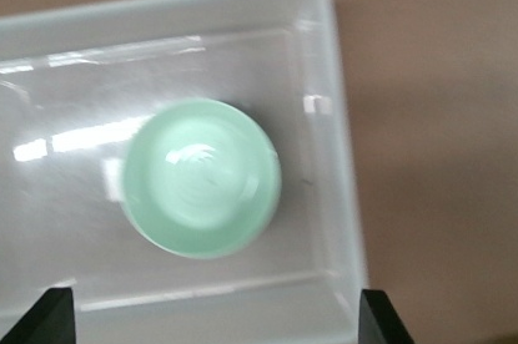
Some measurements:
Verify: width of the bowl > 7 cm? yep
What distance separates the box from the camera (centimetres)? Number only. 38.4
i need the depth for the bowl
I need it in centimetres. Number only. 40.7
